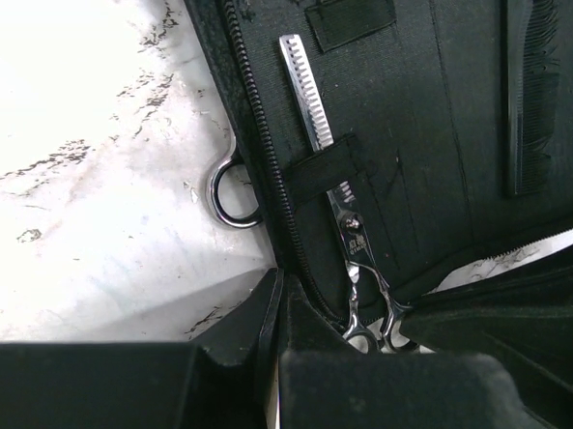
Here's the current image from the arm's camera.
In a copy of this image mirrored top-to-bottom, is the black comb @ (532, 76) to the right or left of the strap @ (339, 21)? Right
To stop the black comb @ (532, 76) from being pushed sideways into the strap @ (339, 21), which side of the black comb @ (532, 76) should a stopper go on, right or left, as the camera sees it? Left
